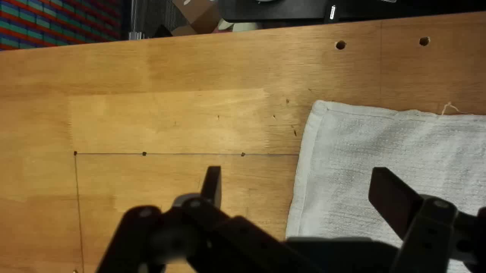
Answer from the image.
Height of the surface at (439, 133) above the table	0 in
